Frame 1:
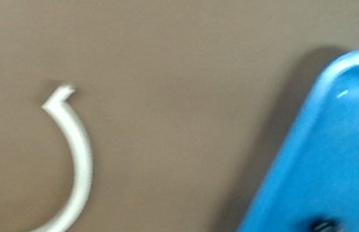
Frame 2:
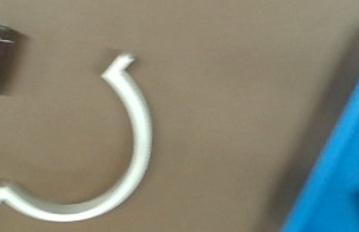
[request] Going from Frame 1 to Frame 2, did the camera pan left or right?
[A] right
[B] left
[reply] [B] left
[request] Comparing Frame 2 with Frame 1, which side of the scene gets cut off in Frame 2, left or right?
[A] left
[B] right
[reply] [B] right
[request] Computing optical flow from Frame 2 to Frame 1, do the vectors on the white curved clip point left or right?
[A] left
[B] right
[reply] [A] left
